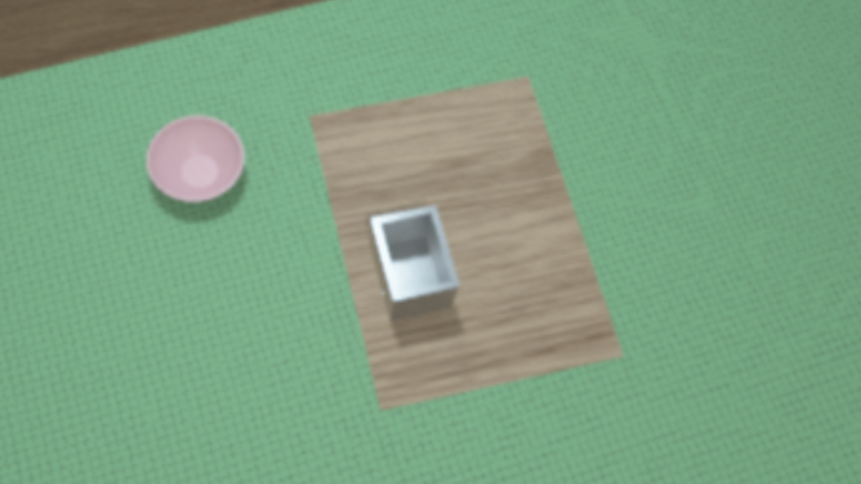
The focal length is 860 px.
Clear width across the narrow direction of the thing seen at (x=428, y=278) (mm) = 54
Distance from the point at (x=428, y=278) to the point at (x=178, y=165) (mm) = 302
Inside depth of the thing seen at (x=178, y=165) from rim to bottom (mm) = 30
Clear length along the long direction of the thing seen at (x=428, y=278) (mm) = 77
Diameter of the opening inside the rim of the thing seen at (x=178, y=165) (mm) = 98
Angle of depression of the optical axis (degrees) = 65
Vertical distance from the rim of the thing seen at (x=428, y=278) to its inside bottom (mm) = 60
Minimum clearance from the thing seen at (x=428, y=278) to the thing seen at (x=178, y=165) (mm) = 155
